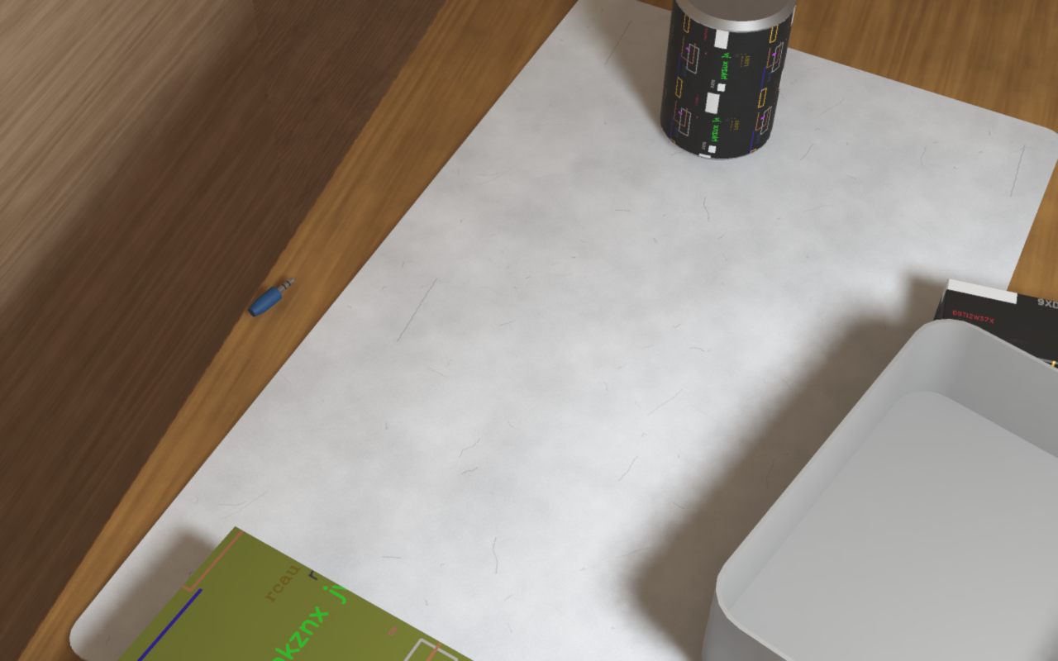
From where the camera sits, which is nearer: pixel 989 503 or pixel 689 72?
pixel 989 503

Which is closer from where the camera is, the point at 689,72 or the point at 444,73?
the point at 689,72

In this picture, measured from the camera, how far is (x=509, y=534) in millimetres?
730

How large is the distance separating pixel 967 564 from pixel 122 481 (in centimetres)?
92.1

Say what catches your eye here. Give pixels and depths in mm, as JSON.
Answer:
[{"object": "can", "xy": [724, 74], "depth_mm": 860}]

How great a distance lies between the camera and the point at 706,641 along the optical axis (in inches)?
26.40

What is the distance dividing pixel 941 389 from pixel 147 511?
43.5 centimetres

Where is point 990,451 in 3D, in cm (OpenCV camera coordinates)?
(24.9, 6.5, 76.5)

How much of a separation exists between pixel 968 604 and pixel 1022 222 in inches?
11.29

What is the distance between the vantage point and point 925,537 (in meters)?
0.73

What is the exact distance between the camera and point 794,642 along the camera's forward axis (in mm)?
688

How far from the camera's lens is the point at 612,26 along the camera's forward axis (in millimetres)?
1009

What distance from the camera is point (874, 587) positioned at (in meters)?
0.71

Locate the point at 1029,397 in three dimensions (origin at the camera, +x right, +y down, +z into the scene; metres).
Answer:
(0.265, 0.035, 0.749)

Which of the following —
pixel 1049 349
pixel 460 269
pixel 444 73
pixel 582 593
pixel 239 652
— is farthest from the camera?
pixel 444 73

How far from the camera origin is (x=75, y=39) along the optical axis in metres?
1.12

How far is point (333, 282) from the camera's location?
846 mm

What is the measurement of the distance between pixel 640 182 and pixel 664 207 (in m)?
0.03
